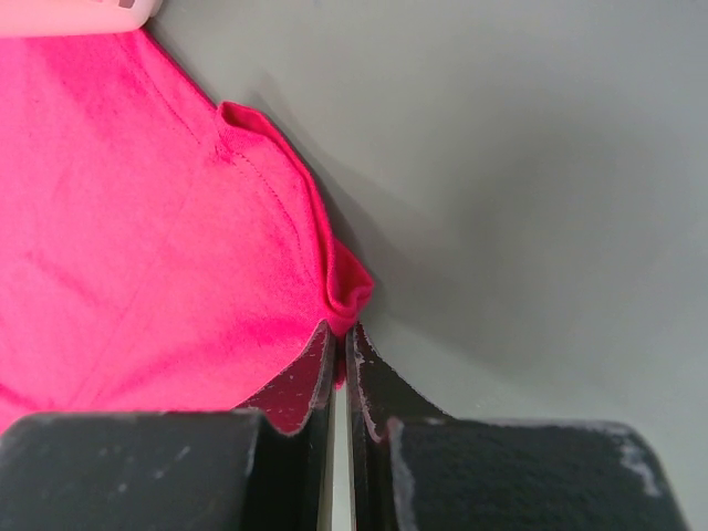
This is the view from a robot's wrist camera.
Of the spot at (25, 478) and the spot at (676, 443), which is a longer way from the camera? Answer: The spot at (676, 443) is further.
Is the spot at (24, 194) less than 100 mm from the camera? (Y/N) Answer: N.
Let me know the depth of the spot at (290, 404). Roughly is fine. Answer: I'd estimate 79 mm.
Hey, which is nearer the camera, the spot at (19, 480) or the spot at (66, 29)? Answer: I'd say the spot at (19, 480).
